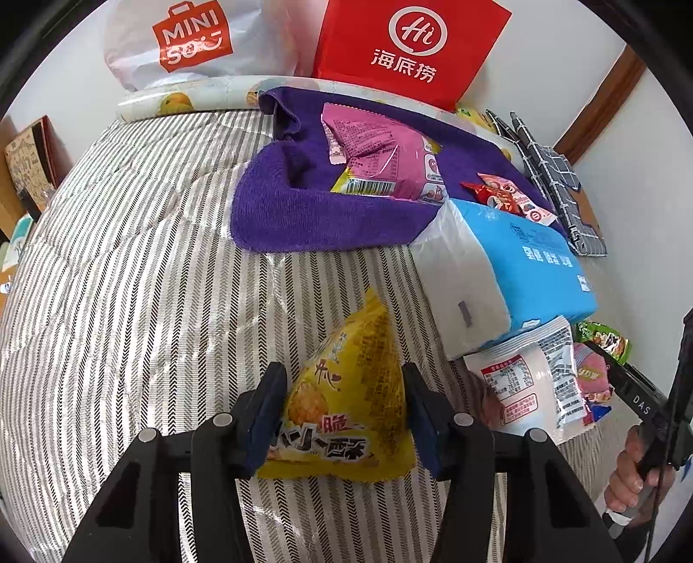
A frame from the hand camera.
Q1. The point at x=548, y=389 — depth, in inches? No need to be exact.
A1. 4 in

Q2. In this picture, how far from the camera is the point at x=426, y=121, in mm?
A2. 281 mm

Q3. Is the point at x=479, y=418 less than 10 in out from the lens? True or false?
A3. True

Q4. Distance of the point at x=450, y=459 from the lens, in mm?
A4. 63 mm

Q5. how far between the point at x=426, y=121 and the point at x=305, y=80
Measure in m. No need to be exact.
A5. 0.16 m

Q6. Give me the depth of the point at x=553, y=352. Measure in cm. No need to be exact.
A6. 10 cm

